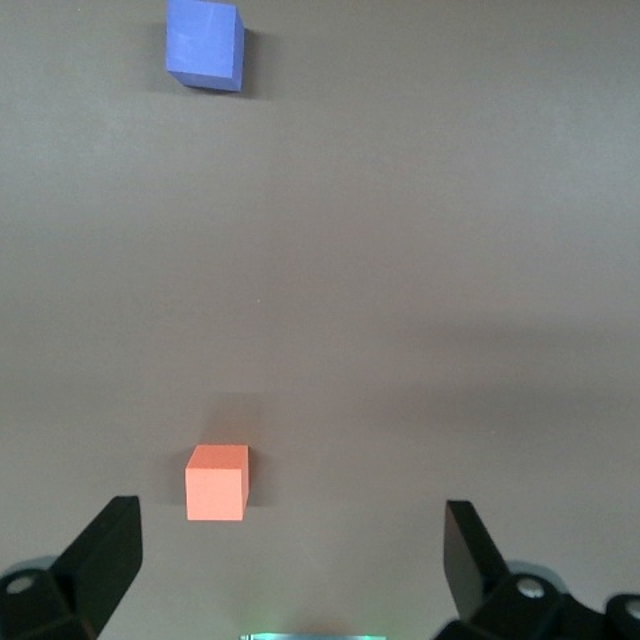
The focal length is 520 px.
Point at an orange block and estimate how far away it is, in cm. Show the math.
Location: (216, 470)
Edges: (217, 446), (217, 519)
Size in the image = 519 - 446 = 73 px
Actual size ≈ 8.0 cm
Depth = focal length · actual size / size in the image = 520 · 8.0 / 73 = 57.0 cm
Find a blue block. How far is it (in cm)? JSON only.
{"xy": [204, 54], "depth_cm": 45.7}
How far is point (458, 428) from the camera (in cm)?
61.4
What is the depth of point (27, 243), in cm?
54.5
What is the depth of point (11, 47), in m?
0.502
